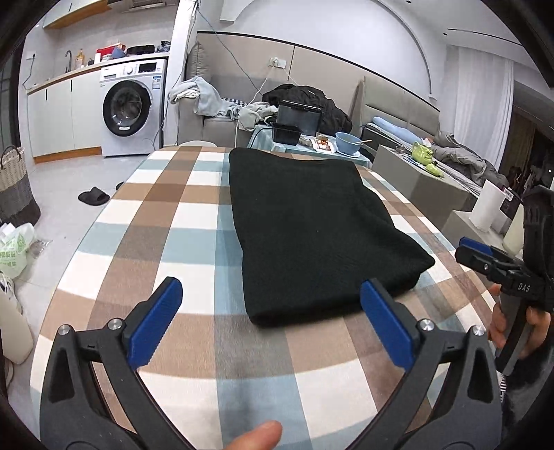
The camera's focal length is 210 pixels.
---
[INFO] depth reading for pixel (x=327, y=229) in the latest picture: 11.2 inches
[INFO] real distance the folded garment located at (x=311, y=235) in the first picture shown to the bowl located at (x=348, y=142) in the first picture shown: 39.1 inches
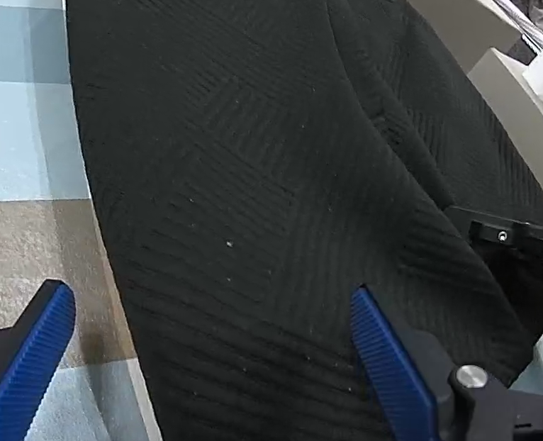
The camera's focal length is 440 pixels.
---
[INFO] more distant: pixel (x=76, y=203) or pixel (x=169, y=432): pixel (x=76, y=203)
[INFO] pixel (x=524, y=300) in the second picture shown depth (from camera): 8.1 inches
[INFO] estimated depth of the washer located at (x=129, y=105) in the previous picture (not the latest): 51.6 inches
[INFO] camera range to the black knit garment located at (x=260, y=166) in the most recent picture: 6.4 inches
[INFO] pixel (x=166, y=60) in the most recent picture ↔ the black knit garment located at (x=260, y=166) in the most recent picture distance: 2.3 inches
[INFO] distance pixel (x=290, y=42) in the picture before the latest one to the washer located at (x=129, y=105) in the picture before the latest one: 70.7 inches
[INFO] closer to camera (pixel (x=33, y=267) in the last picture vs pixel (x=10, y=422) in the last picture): pixel (x=10, y=422) in the last picture
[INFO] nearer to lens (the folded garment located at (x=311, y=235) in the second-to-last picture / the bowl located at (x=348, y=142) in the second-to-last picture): the folded garment
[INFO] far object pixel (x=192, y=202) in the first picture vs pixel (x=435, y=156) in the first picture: pixel (x=435, y=156) in the first picture
